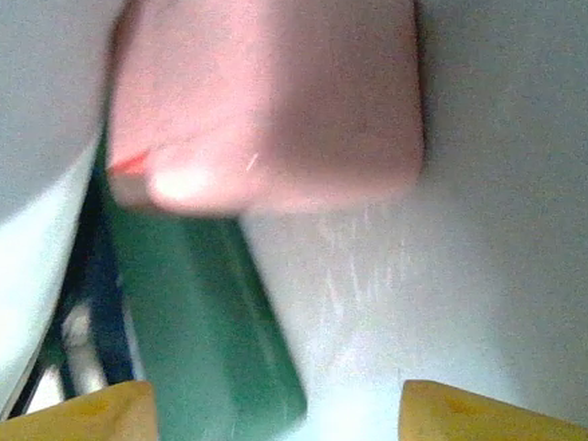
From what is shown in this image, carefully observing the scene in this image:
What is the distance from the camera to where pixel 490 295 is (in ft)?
0.38

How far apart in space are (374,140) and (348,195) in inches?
0.51

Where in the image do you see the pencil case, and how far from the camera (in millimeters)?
(268,56), 99 millimeters

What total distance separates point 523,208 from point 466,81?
0.105 ft

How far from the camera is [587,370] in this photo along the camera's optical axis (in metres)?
0.10

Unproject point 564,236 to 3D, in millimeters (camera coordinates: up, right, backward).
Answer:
(-3, 52, -103)

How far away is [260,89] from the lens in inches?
3.87

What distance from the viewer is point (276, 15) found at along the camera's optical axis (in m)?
0.10

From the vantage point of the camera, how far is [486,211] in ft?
0.38

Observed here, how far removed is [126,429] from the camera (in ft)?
0.25

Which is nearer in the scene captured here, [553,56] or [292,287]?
[553,56]

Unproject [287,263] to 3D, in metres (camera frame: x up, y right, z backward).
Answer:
(-0.014, -0.002, -0.172)

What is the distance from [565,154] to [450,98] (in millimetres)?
31

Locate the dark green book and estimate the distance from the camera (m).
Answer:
[201,338], 0.174 m

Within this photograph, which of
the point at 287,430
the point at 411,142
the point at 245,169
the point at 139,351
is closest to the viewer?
the point at 245,169

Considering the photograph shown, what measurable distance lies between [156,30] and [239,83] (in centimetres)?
4.0

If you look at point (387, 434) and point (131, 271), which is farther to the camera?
point (131, 271)

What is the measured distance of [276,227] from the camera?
176 mm

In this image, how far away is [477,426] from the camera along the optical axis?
0.07 metres
